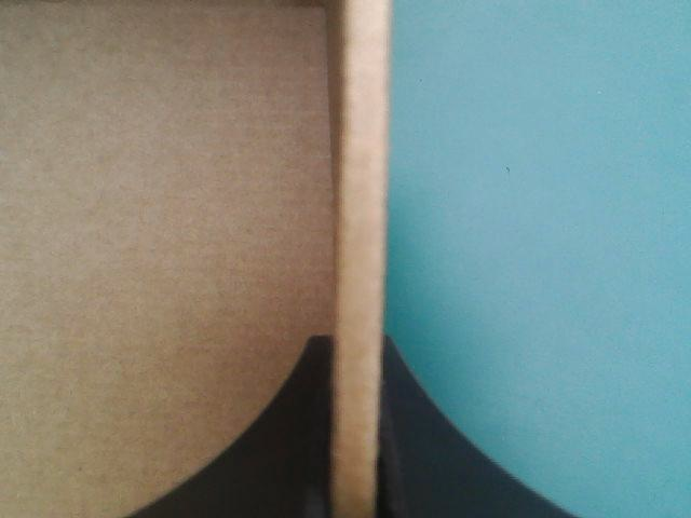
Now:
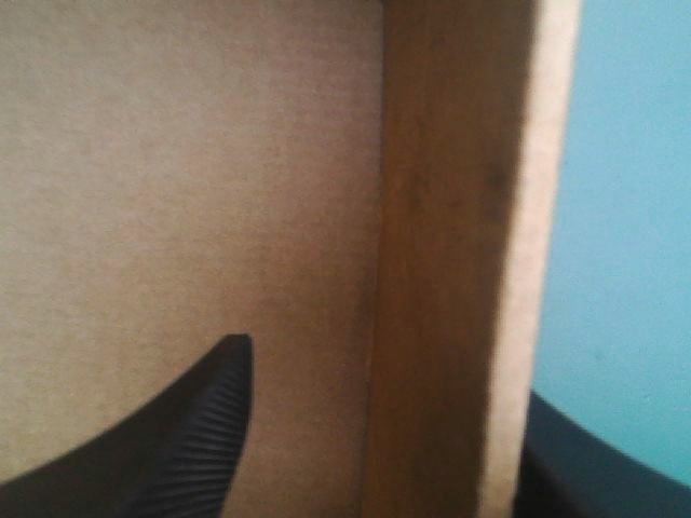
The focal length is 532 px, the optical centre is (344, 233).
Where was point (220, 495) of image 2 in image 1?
on the gripper
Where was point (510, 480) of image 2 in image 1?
on the gripper
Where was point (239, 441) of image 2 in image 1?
on the gripper
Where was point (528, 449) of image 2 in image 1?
on the gripper
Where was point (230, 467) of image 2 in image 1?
on the gripper
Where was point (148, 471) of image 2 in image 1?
on the gripper
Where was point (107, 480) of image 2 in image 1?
on the gripper
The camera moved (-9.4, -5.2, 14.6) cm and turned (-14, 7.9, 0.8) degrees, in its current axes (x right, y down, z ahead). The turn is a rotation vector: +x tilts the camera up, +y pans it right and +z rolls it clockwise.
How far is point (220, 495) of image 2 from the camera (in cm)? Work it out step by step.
Match in image 1: it moves with the camera, so can't triangulate
Depth by eye ~ 9.9 cm
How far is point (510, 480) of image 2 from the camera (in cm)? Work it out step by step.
Match in image 1: it moves with the camera, so can't triangulate
Depth by eye ~ 6.7 cm
